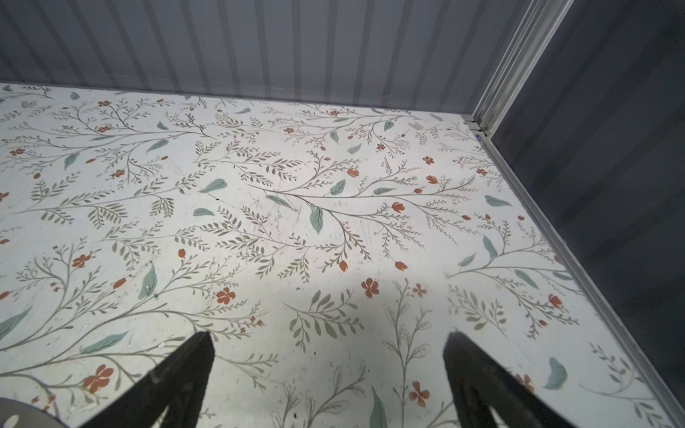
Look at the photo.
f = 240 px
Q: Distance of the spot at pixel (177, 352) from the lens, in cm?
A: 7.8cm
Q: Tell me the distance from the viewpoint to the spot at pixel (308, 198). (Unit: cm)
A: 28.6cm
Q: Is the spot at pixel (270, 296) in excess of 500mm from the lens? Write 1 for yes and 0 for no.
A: 0
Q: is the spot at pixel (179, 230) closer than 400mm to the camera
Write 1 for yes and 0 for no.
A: 1
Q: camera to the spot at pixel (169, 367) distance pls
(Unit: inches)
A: 2.8in
